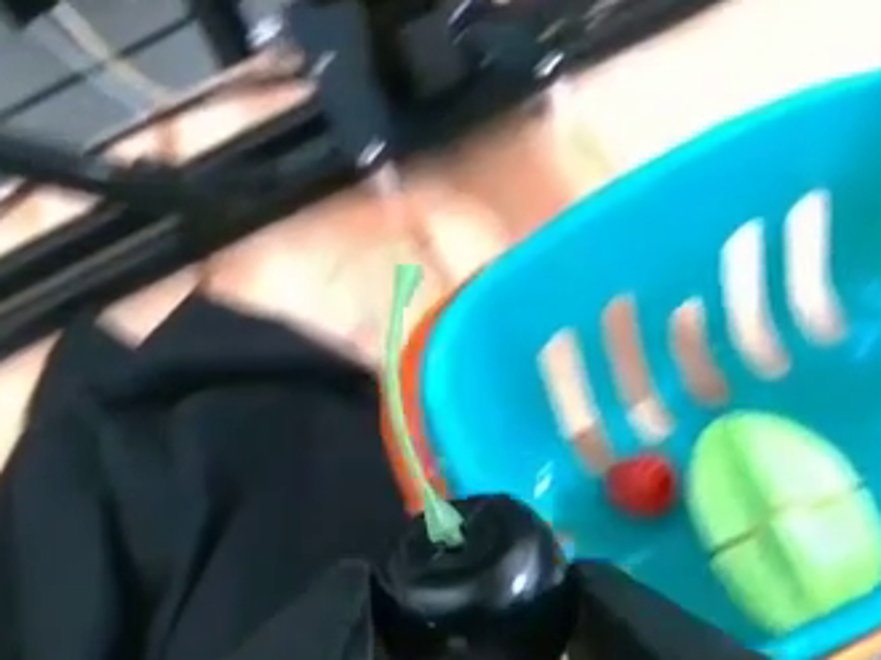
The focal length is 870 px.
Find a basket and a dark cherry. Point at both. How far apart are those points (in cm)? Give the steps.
Basket: at (735, 287), depth ≈ 32.7 cm
Dark cherry: at (479, 597), depth ≈ 9.4 cm
Offset in the image plane ≈ 14.1 cm
Depth offset = 32.7 - 9.4 = 23.3 cm
Distance = sqrt(offset in the image plane^2 + depth offset^2) = sqrt(14.1^2 + 23.3^2) = 27.2 cm
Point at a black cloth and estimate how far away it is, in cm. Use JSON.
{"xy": [196, 484], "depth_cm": 36.4}
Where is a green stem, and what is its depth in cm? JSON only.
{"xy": [444, 525], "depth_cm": 10.1}
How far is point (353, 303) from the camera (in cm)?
44.2
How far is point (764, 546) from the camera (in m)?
0.262
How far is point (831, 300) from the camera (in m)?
0.340
